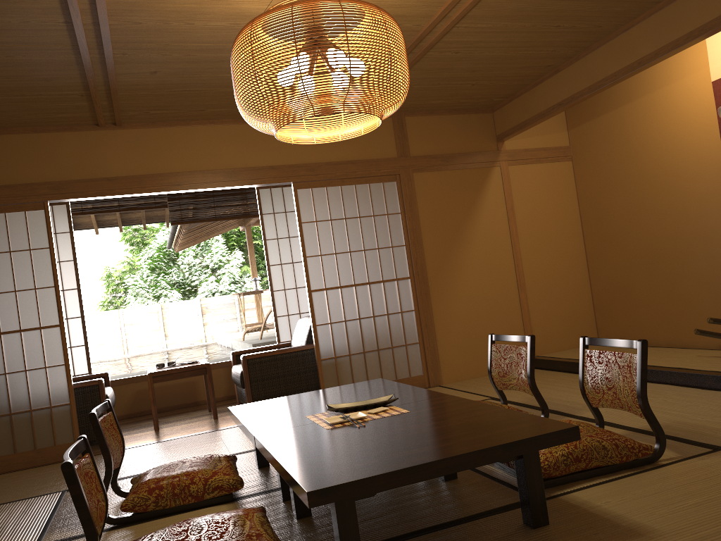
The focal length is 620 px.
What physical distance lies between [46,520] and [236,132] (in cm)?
322

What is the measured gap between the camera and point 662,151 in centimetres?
517

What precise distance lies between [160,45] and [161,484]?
242cm

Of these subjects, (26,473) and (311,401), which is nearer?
(311,401)

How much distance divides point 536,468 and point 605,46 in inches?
136

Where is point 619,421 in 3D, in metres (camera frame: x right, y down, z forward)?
(1.47, 0.78, 3.53)

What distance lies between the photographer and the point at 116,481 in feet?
11.0

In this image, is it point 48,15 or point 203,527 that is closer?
point 203,527

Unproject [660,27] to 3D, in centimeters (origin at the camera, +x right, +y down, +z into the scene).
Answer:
(194, -165, 404)

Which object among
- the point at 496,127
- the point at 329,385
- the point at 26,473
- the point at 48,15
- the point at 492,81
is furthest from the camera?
the point at 329,385

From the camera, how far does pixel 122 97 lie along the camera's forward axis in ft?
14.2

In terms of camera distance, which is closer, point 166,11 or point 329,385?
point 166,11

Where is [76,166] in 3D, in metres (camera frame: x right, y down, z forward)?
(-2.17, -0.89, 4.77)

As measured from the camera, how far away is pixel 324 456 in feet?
7.42

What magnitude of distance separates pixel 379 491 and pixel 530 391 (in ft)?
6.00

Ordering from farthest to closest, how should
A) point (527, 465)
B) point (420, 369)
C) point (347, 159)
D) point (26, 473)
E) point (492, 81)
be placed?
point (420, 369) > point (347, 159) > point (492, 81) > point (26, 473) > point (527, 465)

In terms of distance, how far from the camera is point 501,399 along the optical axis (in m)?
4.05

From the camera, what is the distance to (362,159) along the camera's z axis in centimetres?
552

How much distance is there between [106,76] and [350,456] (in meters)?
3.01

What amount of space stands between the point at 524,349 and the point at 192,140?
311cm

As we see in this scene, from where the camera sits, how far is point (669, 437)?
10.2ft

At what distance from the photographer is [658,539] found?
2023mm

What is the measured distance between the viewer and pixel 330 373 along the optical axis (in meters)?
8.08
